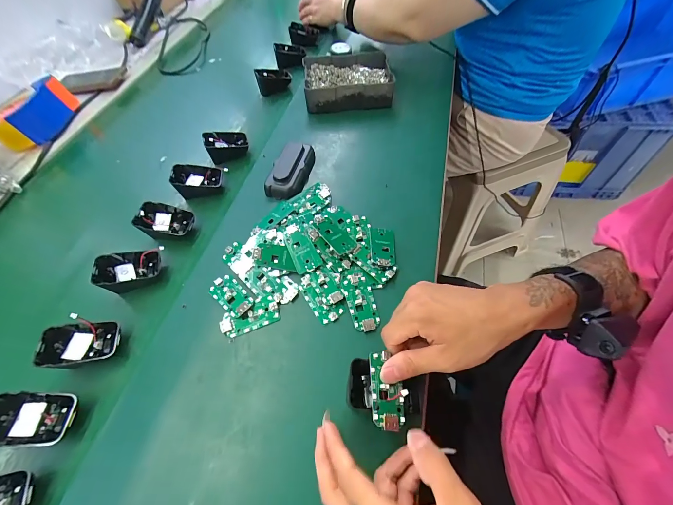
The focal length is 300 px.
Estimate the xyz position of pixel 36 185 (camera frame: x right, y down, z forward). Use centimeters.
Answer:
(-56.9, -12.6, 56.0)

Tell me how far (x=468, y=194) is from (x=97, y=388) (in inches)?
34.81

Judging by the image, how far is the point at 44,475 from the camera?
28.0 cm

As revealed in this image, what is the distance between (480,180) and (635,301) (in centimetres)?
55.0

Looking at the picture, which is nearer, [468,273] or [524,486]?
[524,486]

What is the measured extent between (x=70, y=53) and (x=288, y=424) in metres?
0.987

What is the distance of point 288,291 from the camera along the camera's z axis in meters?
0.345

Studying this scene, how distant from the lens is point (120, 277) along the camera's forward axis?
363 millimetres

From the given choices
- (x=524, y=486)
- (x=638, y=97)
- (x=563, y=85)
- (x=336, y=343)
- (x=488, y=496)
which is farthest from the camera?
(x=638, y=97)

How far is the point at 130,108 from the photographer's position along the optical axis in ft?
2.433

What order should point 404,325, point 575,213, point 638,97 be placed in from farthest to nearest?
point 575,213, point 638,97, point 404,325

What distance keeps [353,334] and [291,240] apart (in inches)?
5.36

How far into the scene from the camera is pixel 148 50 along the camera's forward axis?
0.769m

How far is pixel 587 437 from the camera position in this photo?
32.1 centimetres

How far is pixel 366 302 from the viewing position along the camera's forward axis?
33.7 cm

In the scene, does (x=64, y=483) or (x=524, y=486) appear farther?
(x=524, y=486)

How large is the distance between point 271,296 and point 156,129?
744 millimetres

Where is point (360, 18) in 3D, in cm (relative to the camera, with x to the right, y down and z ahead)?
(5.0, -49.5, 62.4)

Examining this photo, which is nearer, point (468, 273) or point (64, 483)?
point (64, 483)

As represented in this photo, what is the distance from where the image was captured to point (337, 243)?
0.362 m

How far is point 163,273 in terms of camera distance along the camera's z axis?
1.286 feet

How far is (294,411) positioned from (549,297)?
0.260 metres

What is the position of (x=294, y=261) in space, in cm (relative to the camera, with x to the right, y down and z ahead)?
(-5.1, 1.1, 36.0)
